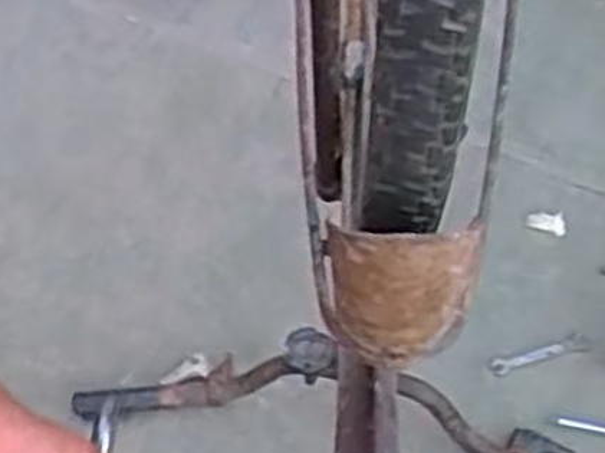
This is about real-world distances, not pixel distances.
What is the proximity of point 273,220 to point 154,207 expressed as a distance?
0.455 ft

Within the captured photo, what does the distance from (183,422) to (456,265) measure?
0.80 meters

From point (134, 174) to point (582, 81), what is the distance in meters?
0.55

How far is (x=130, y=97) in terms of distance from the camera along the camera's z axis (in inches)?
55.69

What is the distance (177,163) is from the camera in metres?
1.37

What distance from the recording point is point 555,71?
1.39 meters

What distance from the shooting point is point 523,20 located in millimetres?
1417

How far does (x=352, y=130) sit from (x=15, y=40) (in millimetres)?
821

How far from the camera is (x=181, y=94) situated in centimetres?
143.6

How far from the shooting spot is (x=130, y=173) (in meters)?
1.31

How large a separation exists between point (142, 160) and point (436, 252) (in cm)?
97.2

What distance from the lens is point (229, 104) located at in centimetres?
141.0

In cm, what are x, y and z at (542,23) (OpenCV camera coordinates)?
(29.7, -25.0, 142.8)

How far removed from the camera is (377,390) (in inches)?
24.12

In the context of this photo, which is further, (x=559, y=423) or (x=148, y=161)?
(x=148, y=161)

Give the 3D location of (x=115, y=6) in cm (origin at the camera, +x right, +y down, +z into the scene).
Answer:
(-25.0, -29.3, 151.0)

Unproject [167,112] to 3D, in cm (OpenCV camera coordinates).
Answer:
(-17.1, -14.3, 141.9)

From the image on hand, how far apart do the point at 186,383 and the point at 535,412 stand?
1.176 feet

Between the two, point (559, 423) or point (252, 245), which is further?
point (252, 245)

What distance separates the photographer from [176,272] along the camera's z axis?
4.099ft
